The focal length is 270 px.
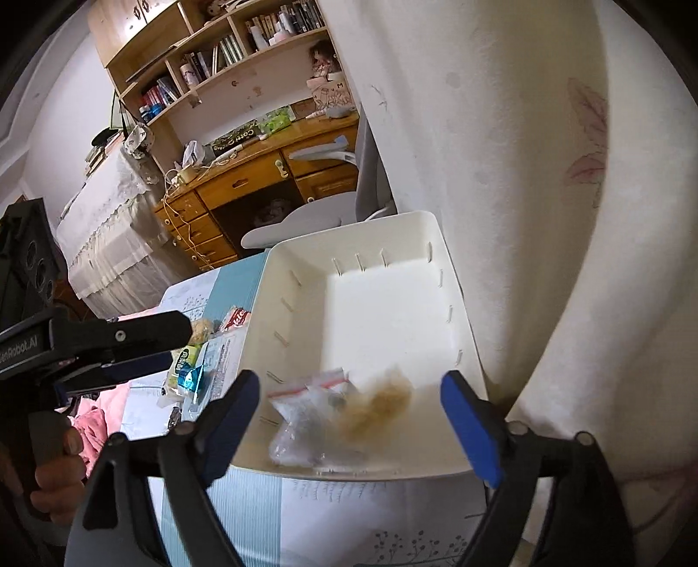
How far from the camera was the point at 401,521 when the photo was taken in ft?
0.68

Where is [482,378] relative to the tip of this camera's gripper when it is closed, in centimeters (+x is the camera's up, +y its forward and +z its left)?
(-2.8, 7.0, -10.8)

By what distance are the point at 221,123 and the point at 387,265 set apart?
1539 millimetres

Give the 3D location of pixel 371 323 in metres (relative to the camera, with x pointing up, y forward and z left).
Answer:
(-0.029, 0.359, -0.027)

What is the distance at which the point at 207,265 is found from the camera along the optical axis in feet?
4.68

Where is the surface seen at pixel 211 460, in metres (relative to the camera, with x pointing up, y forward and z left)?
(-0.050, 0.065, 0.044)

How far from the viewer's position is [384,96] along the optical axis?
0.29 metres

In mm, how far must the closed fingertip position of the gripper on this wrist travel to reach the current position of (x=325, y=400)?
161

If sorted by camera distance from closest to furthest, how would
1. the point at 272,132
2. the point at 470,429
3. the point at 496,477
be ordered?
the point at 496,477
the point at 470,429
the point at 272,132

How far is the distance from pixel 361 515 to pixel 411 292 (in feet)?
0.96

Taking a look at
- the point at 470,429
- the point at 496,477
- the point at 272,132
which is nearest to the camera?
the point at 496,477

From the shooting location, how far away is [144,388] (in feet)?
1.38

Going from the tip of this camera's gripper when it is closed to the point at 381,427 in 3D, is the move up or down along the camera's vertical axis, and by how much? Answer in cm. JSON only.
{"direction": "down", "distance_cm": 10.2}

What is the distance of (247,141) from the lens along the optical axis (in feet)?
3.67

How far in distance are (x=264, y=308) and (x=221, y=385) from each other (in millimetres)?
113

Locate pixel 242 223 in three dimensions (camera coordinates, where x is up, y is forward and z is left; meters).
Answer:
(0.462, 1.444, 0.638)

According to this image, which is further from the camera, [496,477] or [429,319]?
[429,319]

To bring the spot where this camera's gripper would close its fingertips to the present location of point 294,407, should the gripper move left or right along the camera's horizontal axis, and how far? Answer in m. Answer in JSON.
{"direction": "left", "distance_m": 0.059}

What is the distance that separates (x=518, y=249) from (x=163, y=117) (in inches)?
76.19

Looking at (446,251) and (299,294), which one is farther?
(299,294)

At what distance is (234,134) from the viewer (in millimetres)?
1173

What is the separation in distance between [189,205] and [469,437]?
4.733 feet

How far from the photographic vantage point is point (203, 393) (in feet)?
0.98

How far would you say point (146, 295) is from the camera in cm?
146.3

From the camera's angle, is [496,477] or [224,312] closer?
[496,477]

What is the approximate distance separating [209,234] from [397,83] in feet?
4.31

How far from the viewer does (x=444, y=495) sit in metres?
0.21
